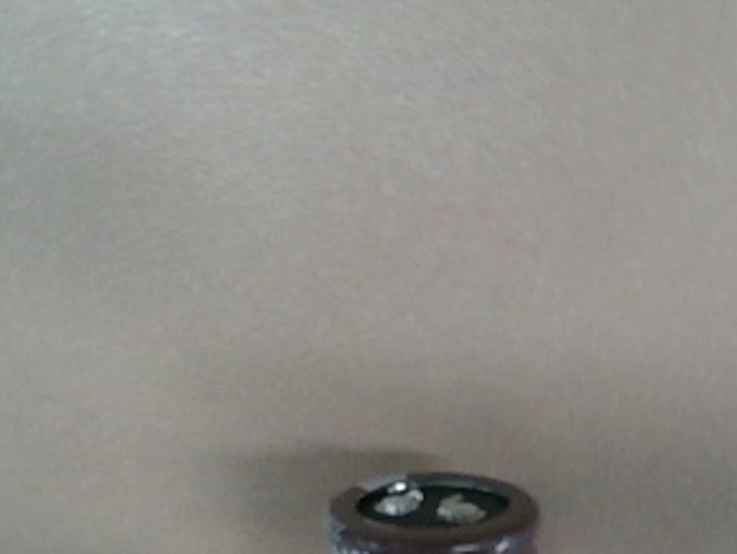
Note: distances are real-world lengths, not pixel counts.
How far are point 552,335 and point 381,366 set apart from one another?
0.028m

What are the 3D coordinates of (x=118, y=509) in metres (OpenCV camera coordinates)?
(-0.041, 0.038, 0.167)

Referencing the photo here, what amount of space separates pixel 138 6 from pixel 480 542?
0.097 meters

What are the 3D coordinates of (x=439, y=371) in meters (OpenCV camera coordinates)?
(0.012, 0.015, 0.160)

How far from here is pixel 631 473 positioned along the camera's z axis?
0.520ft

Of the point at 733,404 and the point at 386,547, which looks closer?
the point at 386,547

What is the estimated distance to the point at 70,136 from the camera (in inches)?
6.43

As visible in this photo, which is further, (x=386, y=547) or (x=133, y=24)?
(x=133, y=24)

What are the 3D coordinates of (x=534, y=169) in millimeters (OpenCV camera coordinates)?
(27, -17, 157)

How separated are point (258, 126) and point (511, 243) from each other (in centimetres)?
4.4

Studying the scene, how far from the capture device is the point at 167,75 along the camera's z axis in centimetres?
16.1

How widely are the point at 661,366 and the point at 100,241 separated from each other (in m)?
0.092

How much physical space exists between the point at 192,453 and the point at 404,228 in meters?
0.051

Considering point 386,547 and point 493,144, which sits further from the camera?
point 493,144

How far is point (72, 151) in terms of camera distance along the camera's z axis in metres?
0.163

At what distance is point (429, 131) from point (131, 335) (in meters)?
0.058

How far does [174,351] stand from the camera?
0.164 meters

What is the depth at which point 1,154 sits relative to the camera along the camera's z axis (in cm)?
16.5

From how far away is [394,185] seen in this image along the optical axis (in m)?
0.159

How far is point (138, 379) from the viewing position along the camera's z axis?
0.165 meters

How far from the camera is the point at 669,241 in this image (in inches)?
6.12
